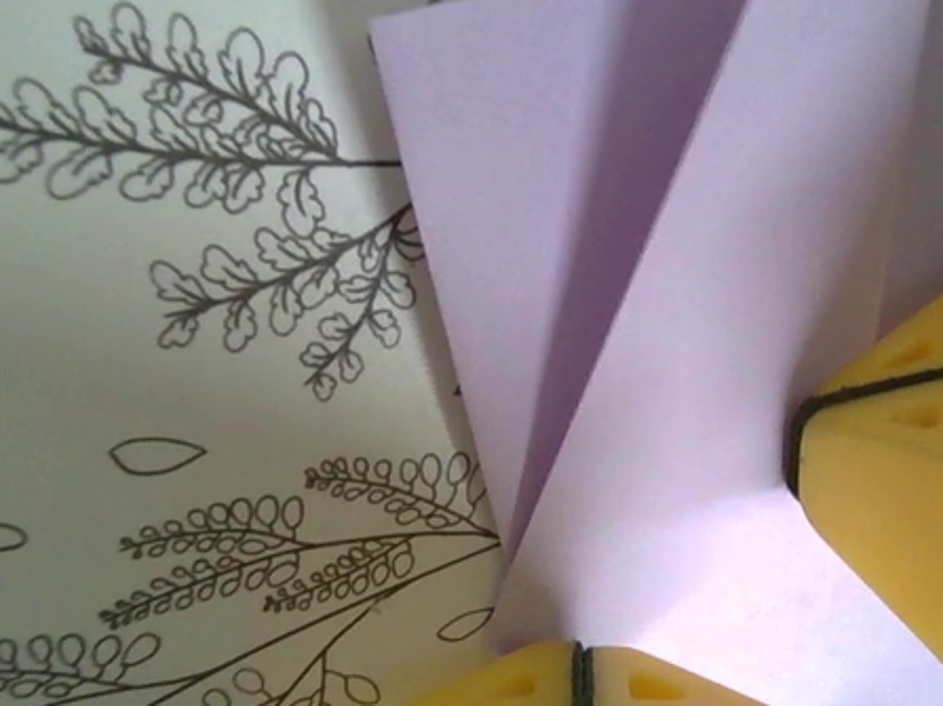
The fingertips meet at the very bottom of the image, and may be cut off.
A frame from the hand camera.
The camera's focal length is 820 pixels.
Should the TCP slide left or right to align with the thin pale lilac paper sheet near x=669, y=544?
Answer:
The answer is right.
If the end effector travels 2 centimetres straight along where it's pointed, does it stop short of the thin pale lilac paper sheet near x=669, y=544?
Answer:
nope
